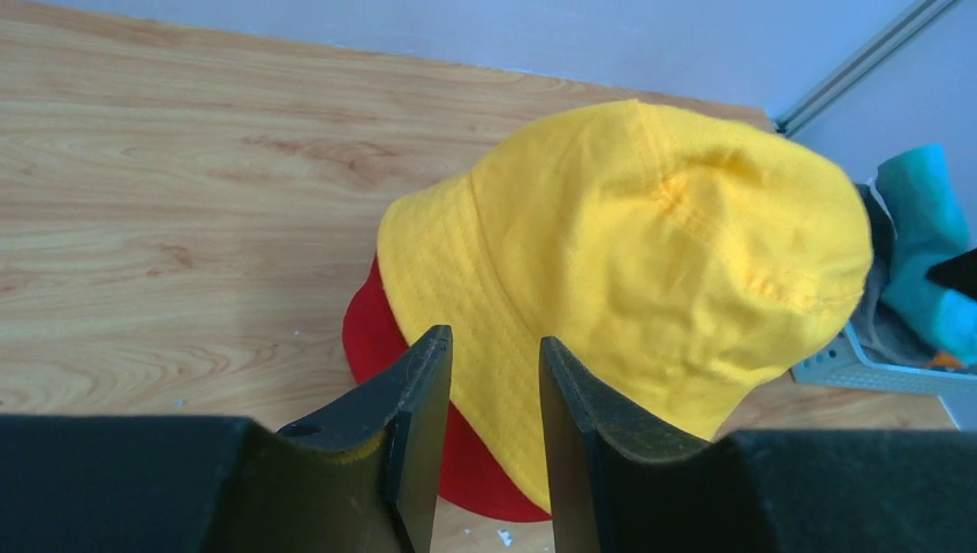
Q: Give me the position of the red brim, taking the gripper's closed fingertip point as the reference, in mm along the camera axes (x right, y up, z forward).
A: [-9, -80, 89]
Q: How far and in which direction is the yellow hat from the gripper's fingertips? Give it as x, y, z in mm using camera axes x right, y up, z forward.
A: [59, 36, 41]
